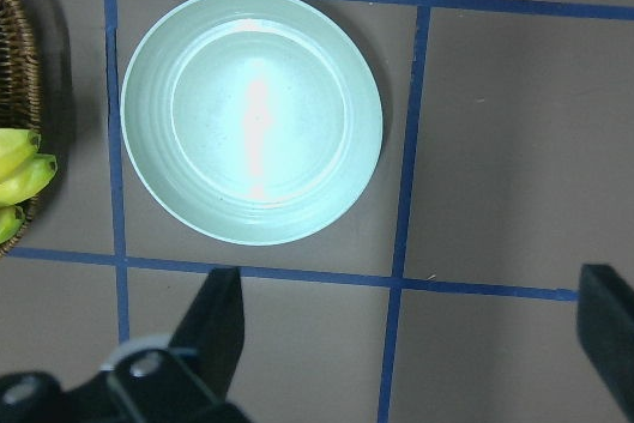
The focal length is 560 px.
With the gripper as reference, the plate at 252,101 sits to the left.
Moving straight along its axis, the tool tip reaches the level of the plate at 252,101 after 27.7 centimeters.
